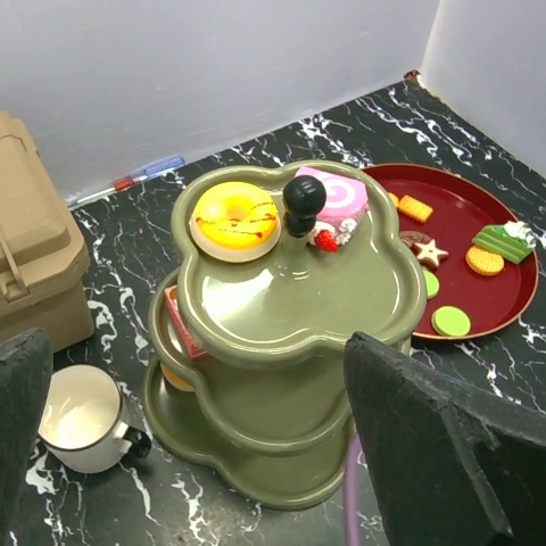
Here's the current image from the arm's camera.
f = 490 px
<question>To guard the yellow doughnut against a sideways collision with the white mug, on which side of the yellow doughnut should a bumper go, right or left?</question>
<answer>left</answer>
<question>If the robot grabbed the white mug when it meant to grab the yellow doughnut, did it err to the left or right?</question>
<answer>left</answer>
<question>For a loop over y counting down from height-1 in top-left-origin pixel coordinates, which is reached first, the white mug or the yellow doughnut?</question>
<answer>the white mug</answer>
